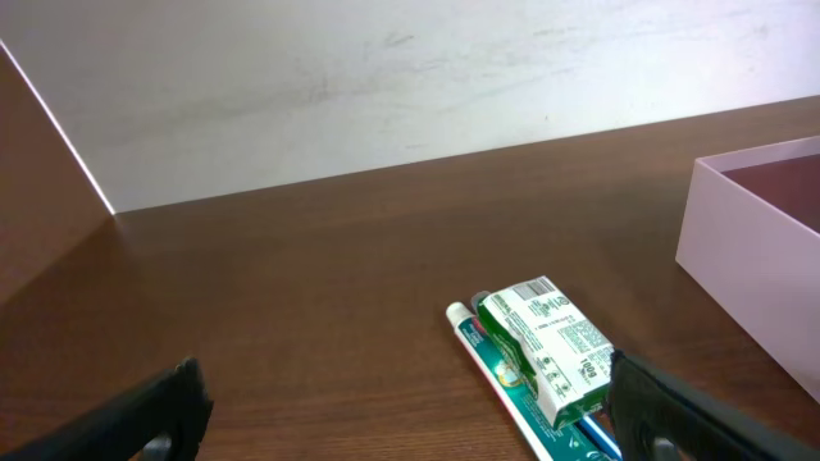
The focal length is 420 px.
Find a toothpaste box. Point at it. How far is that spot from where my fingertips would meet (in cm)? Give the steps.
Where the fingertips would meet: at (407, 378), depth ~ 9.5 cm
Toothpaste box: at (551, 343), depth ~ 24.4 cm
Forward = object depth - fingertip depth = 24.4 - 9.5 = 14.9 cm
Right of the fingertips ~ 8.3 cm
Down from the fingertips ~ 3.2 cm
Distance = sqrt(forward**2 + right**2 + down**2) = sqrt(14.9**2 + 8.3**2 + 3.2**2) = 17.4 cm
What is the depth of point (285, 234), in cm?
51.5
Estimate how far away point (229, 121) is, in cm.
59.9
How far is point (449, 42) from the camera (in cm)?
53.7
